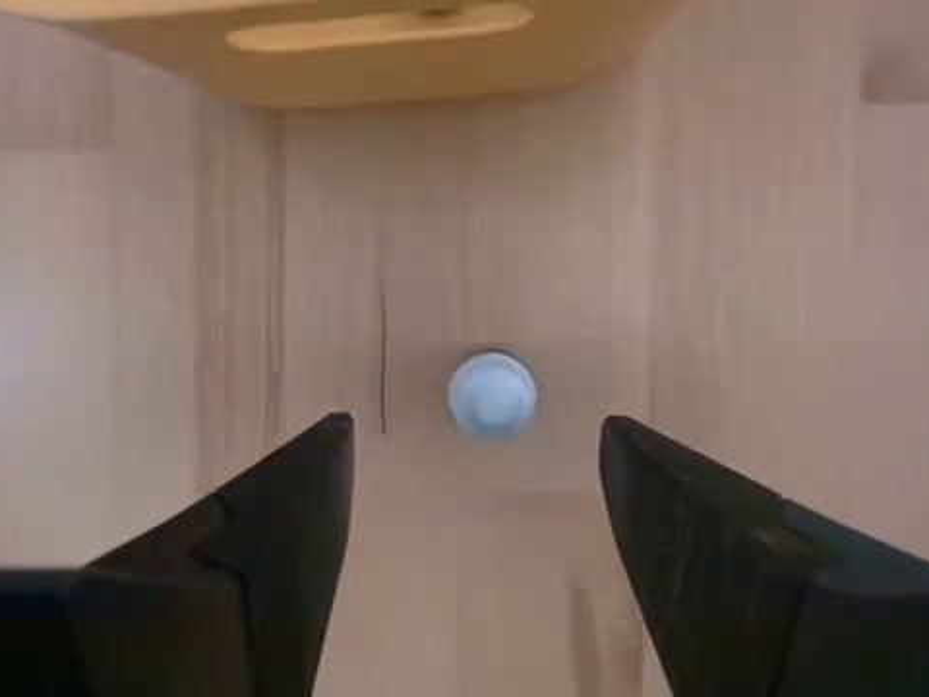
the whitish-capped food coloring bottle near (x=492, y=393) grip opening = 1.8 centimetres
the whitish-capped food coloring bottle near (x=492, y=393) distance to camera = 12.2 centimetres
